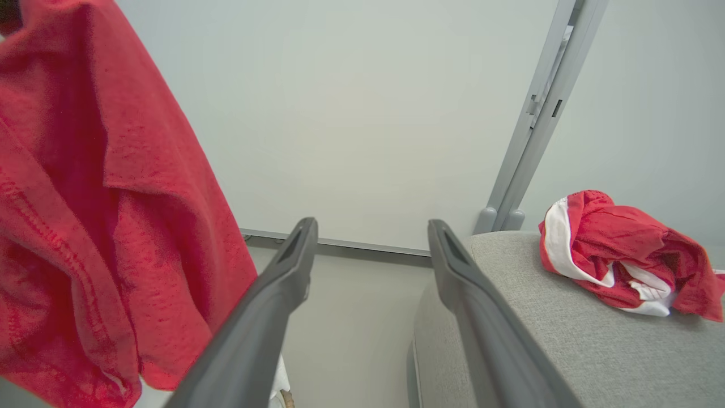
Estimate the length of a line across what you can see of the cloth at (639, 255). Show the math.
Physical size ~ 9.3 cm
Edges: (612, 305), (659, 222)
Size in pixels = sqrt((659 - 612)**2 + (305 - 222)**2) = 95 px
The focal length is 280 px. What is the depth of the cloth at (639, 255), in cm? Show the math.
Distance from the camera = focal length * physical size / size in pixels = 280 * 9.3 / 95 = 27.4 cm
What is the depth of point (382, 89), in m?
0.573
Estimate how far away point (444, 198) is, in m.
0.687
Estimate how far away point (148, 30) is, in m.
0.541
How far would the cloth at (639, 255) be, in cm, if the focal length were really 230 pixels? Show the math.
Distance from the camera = focal length * physical size / size in pixels = 230 * 9.3 / 95 = 22.5 cm
